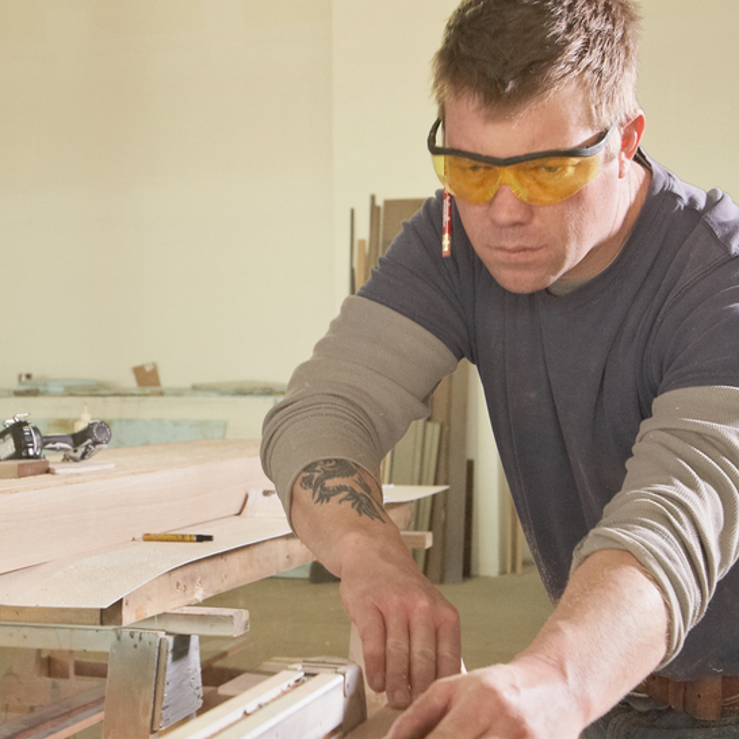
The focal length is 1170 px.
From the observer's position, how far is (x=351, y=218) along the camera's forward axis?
257 inches

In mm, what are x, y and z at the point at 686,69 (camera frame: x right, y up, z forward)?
(1714, 1618, 6306)

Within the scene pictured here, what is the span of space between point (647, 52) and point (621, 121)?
5.13m

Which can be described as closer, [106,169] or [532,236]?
[532,236]

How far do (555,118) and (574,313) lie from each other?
0.96 ft

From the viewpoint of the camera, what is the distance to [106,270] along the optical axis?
7386 mm

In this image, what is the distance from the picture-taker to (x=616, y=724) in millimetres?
1691

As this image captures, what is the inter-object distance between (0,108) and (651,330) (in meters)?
6.76

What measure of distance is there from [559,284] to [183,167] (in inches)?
231

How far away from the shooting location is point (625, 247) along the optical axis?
5.15 ft

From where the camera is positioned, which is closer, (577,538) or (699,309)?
(699,309)

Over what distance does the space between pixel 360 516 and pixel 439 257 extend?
17.3 inches

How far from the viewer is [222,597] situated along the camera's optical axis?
20.4 feet

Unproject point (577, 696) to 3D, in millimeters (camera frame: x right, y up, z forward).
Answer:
(193, -303, 1084)

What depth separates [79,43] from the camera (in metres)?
7.36

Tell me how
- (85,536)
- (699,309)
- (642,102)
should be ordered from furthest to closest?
(642,102) > (85,536) > (699,309)

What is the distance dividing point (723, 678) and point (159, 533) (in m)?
1.24

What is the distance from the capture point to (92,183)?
736cm

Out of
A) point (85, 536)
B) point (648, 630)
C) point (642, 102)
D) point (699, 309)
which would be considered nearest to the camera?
point (648, 630)

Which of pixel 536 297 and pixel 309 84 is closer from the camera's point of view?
pixel 536 297

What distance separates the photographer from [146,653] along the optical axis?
6.21 feet

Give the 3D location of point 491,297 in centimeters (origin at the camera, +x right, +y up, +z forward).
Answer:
(18, 10, 170)

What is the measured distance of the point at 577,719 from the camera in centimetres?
108
